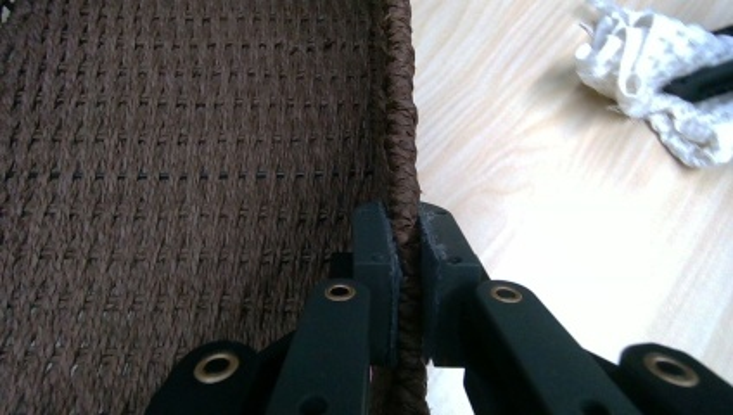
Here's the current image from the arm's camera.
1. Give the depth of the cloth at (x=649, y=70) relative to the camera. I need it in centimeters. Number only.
22.8
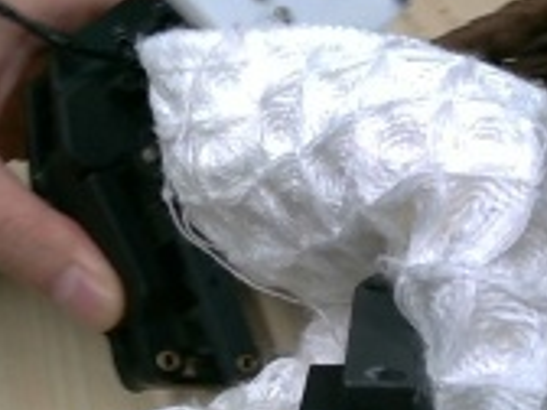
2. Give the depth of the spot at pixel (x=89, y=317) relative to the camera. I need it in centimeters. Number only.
18.3
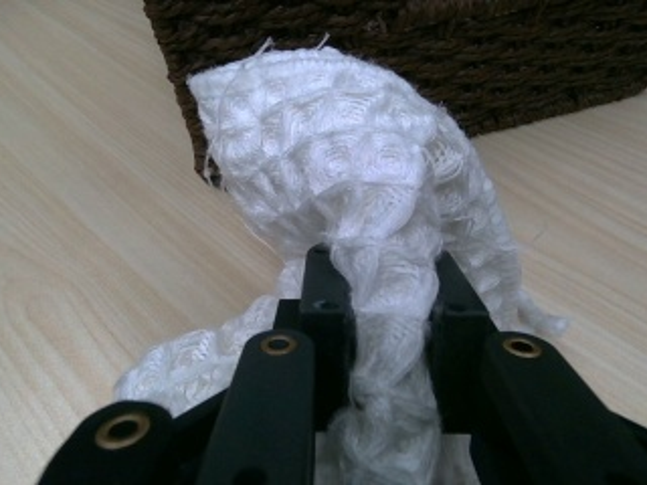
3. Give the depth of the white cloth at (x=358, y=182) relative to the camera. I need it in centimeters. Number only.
8.8
